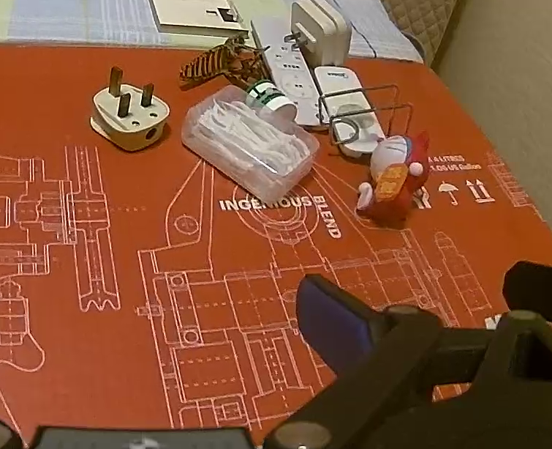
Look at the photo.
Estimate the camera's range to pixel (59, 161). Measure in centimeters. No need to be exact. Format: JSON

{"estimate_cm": 33}

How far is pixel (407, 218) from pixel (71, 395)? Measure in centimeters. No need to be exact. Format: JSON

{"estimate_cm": 27}

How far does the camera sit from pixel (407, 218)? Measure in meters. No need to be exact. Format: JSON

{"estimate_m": 0.40}

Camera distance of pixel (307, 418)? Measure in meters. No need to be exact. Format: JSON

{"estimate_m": 0.07}

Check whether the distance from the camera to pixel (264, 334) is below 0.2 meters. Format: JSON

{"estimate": false}

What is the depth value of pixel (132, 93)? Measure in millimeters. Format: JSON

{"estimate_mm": 372}

